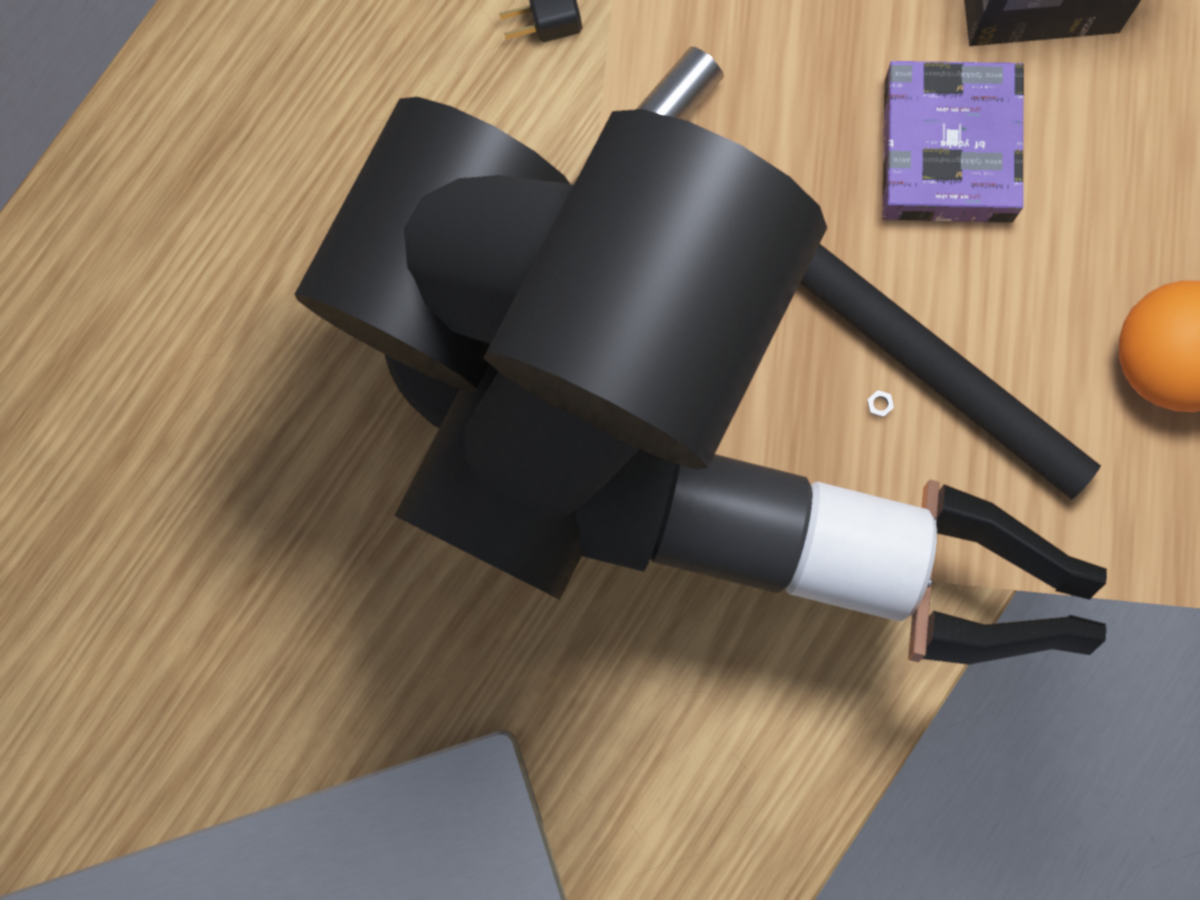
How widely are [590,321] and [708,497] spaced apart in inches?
8.79

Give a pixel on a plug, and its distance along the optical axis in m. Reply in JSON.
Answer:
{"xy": [548, 19], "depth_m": 0.872}

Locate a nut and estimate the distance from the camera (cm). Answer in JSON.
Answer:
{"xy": [885, 398], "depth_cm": 84.8}

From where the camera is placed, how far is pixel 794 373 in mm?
857

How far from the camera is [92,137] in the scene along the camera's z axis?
2.971ft

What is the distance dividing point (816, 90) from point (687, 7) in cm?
9.2

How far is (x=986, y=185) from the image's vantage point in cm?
83.6

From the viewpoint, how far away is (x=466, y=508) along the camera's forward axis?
0.691 meters

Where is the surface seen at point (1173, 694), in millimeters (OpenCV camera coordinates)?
(602, 257, 1579)

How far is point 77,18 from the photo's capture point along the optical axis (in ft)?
5.806

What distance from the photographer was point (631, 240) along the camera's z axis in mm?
509

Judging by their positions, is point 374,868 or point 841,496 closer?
point 841,496

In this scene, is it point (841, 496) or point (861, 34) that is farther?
point (861, 34)

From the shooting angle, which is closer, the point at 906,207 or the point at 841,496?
the point at 841,496

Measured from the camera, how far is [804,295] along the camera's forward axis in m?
0.863

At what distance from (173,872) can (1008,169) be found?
60.3 cm

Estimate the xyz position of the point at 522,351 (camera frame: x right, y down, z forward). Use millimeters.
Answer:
(-26, -34, 514)

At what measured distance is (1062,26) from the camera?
33.79 inches

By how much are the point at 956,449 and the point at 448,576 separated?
0.295 metres
